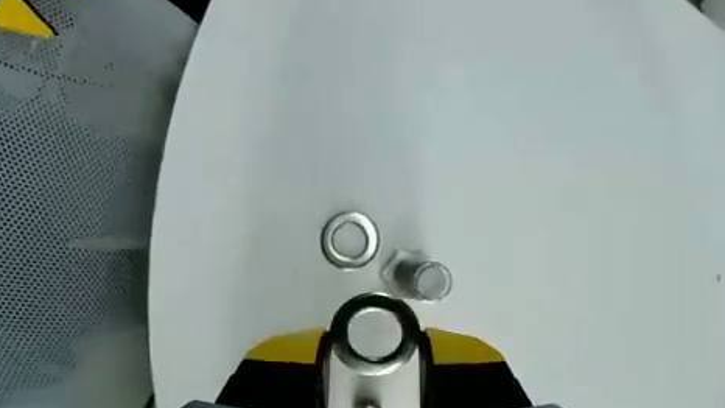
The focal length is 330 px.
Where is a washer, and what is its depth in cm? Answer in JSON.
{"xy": [347, 218], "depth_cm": 20.9}
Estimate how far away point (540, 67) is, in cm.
24.4
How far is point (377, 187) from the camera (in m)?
0.216
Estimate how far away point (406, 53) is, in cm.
23.9
